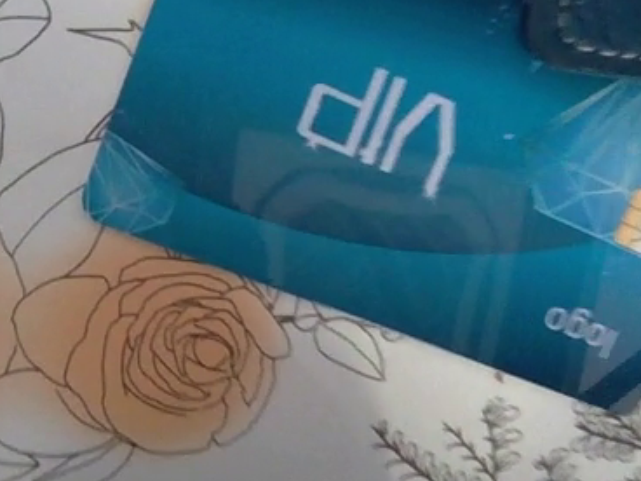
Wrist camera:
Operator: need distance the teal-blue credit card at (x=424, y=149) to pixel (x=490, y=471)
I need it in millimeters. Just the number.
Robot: 47
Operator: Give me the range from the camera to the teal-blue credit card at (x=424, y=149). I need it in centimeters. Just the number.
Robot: 10.1
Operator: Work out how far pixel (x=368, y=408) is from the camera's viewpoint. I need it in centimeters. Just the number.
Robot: 10.4
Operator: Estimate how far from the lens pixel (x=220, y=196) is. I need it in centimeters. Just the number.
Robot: 9.3
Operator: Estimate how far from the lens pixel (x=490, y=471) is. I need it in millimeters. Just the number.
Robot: 111
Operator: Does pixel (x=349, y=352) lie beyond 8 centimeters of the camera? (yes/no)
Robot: yes
